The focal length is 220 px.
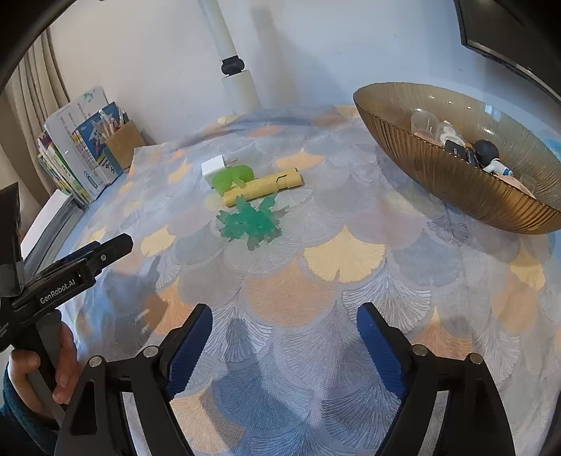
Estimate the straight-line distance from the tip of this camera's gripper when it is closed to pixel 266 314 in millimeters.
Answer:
13

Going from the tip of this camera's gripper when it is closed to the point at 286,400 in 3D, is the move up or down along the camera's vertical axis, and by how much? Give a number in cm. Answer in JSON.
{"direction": "down", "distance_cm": 4.5}

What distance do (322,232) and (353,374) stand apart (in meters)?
0.104

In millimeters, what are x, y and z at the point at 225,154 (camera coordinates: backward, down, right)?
(-265, -126, -77)

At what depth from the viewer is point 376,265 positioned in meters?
0.133

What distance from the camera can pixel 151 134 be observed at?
1.497ft

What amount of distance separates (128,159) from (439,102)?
2.179 ft

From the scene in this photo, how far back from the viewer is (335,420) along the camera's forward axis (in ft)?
0.269

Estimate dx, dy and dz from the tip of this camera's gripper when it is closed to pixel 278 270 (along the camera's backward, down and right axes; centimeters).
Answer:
(-2.2, -2.1, -0.4)

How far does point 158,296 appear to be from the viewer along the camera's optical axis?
16.1cm

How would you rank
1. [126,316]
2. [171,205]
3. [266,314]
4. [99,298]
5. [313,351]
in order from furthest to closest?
[171,205], [99,298], [126,316], [266,314], [313,351]

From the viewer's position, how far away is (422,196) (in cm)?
16.0

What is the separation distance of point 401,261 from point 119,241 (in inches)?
8.82

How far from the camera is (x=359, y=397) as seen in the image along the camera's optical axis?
87 millimetres

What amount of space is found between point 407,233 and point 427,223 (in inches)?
0.89

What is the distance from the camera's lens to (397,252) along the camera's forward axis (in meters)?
0.135

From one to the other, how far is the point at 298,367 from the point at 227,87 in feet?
1.196

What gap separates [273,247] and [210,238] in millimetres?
65

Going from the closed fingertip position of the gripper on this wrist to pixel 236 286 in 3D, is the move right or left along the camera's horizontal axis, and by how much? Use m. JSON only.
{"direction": "left", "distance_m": 0.034}

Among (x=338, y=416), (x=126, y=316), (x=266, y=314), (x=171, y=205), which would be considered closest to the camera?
(x=338, y=416)

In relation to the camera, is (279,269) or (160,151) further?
(160,151)

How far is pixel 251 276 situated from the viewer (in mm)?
152

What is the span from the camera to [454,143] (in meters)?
0.149

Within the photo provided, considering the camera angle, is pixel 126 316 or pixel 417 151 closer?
pixel 417 151

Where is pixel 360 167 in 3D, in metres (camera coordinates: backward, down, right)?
(-0.205, -0.084, 0.081)

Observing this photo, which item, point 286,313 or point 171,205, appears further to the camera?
point 171,205

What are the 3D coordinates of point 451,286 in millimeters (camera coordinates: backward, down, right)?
(-108, 25, 110)
